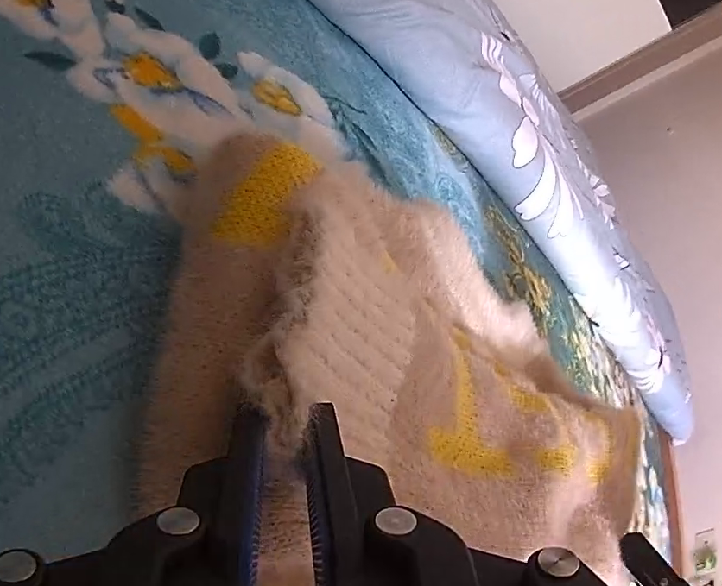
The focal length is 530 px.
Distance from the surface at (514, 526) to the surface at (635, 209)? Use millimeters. 2940 mm
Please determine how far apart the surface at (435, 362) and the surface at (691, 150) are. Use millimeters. 3147 mm
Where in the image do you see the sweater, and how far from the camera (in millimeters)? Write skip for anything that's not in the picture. (352, 327), 140 mm
